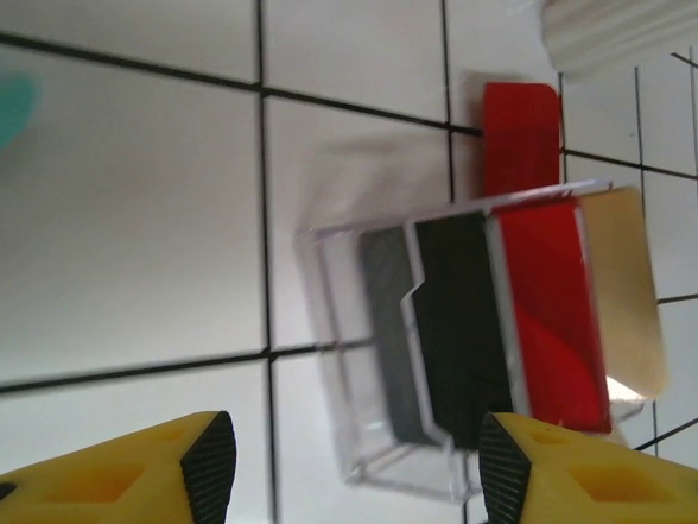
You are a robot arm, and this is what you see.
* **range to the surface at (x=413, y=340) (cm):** 17
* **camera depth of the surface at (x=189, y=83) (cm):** 16
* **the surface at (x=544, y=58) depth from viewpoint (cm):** 28
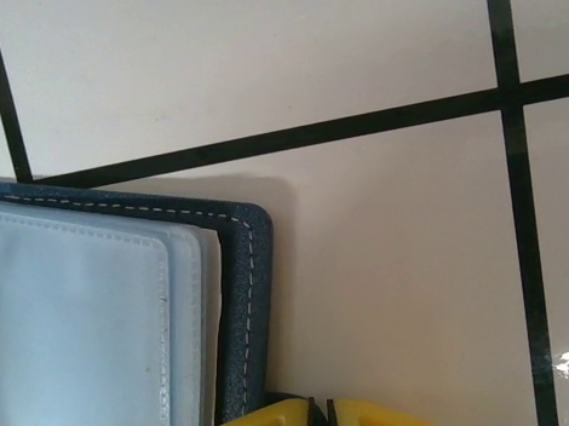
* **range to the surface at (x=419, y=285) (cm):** 9
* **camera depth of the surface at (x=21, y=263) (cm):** 10
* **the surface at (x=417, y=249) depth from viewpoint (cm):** 9
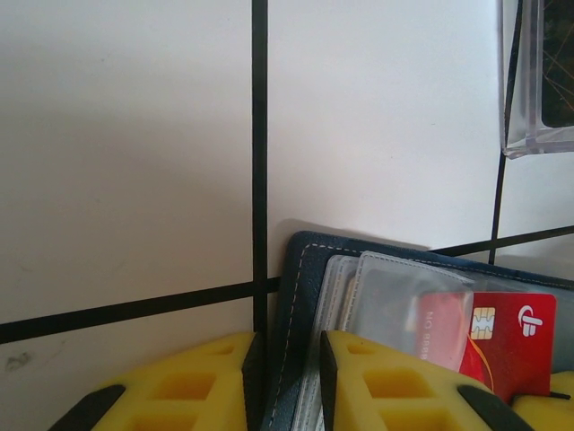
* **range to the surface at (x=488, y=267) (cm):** 12
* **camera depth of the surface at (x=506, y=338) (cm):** 12
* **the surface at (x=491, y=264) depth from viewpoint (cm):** 14
